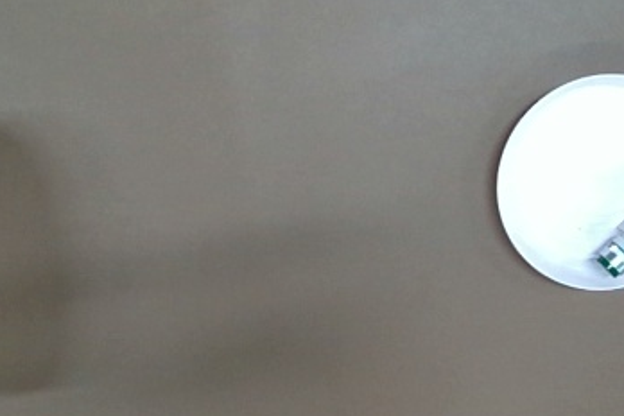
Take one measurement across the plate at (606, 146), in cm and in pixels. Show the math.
Real span ≈ 18.5 cm
Edges: (606, 74), (606, 289)
Span in pixels = 289 − 74 = 215 px
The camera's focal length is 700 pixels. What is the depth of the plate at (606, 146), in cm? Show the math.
Distance from the camera = focal length × real span / span in pixels = 700 × 18.5 / 215 = 60.2 cm
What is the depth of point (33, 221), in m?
0.625
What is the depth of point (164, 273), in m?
0.631
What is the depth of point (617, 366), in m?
0.637
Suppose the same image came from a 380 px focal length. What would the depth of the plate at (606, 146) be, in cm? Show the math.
Distance from the camera = focal length × real span / span in pixels = 380 × 18.5 / 215 = 32.7 cm
